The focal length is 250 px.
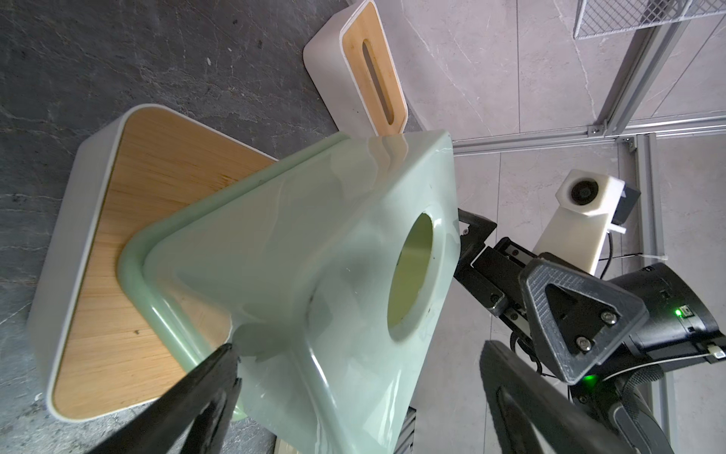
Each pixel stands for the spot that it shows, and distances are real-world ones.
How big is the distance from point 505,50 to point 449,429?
2.722ft

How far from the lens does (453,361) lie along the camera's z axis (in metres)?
0.690

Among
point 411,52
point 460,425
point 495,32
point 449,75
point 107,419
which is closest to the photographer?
point 107,419

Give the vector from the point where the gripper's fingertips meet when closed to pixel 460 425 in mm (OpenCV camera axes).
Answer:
(251, 449, 554)

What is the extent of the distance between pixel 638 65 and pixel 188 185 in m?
0.673

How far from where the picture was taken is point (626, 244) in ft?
1.852

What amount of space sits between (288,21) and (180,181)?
0.263m

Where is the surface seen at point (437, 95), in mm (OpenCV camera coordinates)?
(183, -276, 617)

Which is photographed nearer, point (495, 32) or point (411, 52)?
point (495, 32)

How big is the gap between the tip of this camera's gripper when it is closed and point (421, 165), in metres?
0.088

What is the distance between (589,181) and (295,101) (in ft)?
0.995

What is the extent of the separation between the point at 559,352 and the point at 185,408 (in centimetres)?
19.0

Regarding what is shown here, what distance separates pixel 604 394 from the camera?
0.735 ft

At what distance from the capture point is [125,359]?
10.9 centimetres

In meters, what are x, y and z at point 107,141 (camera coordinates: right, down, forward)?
(-0.112, -0.031, 0.111)

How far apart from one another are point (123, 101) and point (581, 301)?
1.091 ft

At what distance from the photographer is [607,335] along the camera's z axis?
0.500 ft

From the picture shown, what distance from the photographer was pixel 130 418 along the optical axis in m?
0.189

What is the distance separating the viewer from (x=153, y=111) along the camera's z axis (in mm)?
116

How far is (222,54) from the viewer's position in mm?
235

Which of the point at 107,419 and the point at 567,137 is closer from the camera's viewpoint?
the point at 107,419

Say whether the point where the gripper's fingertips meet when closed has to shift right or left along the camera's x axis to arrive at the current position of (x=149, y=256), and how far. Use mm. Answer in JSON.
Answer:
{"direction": "left", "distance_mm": 92}

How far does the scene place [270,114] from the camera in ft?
0.923

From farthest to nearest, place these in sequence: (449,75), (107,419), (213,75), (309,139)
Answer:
(449,75) → (309,139) → (213,75) → (107,419)

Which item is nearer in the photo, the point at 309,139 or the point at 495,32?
the point at 309,139

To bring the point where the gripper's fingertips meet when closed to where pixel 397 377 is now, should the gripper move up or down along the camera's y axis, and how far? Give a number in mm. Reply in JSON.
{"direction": "down", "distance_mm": 20}

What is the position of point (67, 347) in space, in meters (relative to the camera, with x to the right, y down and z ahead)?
(-0.110, 0.046, 0.095)
